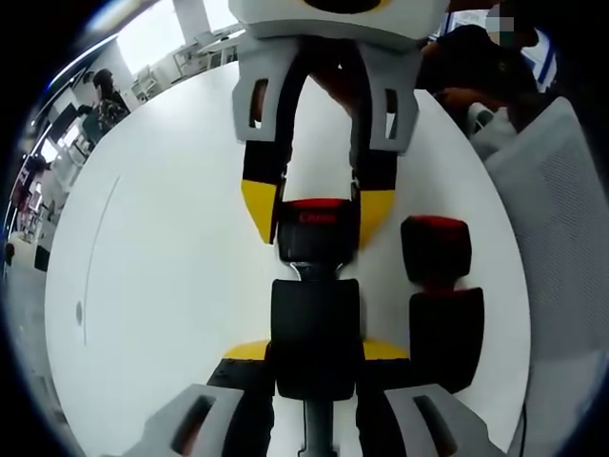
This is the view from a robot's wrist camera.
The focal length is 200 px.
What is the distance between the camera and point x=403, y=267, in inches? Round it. 5 in
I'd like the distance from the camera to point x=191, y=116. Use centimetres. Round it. 25 cm
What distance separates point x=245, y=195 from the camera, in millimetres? 110 mm
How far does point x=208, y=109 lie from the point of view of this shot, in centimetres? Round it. 25 cm
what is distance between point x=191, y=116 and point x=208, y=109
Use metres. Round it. 0.03 m
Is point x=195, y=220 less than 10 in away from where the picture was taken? yep
